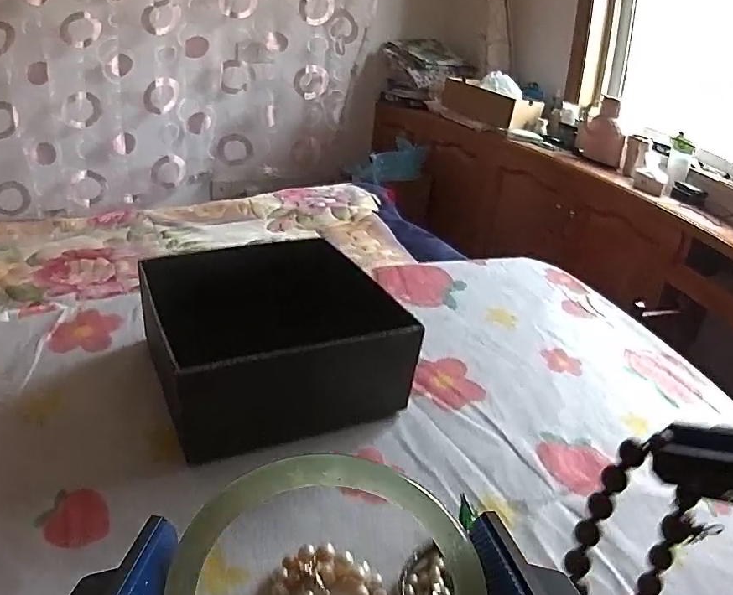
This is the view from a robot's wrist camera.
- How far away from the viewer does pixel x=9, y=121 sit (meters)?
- approximately 1.517 meters
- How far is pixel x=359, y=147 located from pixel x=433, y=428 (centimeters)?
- approximately 219.3 centimeters
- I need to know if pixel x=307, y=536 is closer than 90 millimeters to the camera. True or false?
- false
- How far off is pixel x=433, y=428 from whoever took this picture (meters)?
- approximately 0.283 meters
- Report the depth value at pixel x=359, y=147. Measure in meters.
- approximately 2.333 meters
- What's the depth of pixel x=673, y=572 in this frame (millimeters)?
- approximately 204 millimeters
